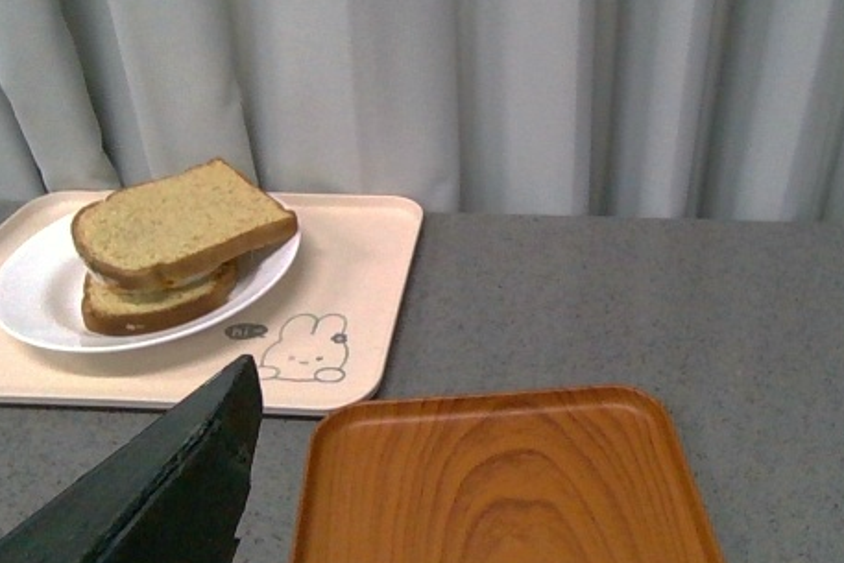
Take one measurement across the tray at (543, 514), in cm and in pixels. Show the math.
Physical size ≈ 22.2 cm
Edges: (300, 515), (706, 515)
Apparent size = 706 − 300 = 406 px
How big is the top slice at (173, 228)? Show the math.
Physical size ≈ 13.6 cm
Edges: (84, 261), (266, 194)
Apparent size = √((266 − 84)² + (261 − 194)²) = 194 px
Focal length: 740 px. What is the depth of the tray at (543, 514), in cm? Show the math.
Distance from the camera = focal length × physical size ÷ apparent size = 740 × 22.2 ÷ 406 = 40.5 cm
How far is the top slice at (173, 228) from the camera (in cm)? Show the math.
Distance from the camera = focal length × physical size ÷ apparent size = 740 × 13.6 ÷ 194 = 51.9 cm
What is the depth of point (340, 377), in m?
0.504
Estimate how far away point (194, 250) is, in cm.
51.5
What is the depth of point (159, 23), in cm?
59.9
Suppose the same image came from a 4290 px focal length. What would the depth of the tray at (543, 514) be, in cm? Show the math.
Distance from the camera = focal length × physical size ÷ apparent size = 4290 × 22.2 ÷ 406 = 234.6 cm
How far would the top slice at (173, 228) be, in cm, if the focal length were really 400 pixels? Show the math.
Distance from the camera = focal length × physical size ÷ apparent size = 400 × 13.6 ÷ 194 = 28.0 cm
